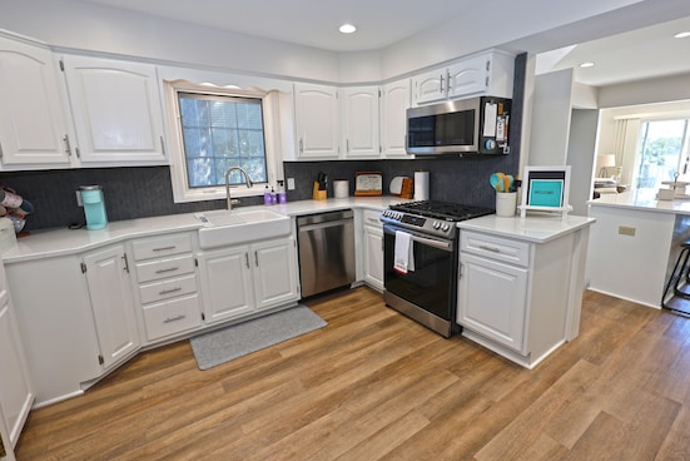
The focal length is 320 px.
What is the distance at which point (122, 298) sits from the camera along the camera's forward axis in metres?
2.30

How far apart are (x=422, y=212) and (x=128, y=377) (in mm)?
2426

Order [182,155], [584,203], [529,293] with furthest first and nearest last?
[584,203]
[182,155]
[529,293]

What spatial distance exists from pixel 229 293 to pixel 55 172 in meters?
1.57

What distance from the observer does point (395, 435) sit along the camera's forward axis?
5.72ft

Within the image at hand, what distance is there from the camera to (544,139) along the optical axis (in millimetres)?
2819

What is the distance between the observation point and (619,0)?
1628 mm

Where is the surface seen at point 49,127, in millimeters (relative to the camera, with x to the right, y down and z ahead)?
(-1925, -683, 2182)

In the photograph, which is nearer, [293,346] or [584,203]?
[293,346]

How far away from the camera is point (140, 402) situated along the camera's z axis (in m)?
2.07

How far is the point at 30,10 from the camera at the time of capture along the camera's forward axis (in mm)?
2126

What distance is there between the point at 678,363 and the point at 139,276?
3.80 m

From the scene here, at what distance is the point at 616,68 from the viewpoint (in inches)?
155

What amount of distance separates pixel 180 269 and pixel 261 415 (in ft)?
4.08

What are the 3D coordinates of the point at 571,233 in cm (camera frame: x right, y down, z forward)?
(162, 2, 220)

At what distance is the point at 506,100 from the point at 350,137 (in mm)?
1614

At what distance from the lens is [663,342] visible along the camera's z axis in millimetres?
2354

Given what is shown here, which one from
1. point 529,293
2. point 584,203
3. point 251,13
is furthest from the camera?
point 584,203

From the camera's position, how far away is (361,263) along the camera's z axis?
3.48 meters

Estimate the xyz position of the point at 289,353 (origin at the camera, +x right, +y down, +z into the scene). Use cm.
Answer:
(-40, 92, 248)

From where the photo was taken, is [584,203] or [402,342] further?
[584,203]

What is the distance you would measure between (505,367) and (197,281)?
2.37m
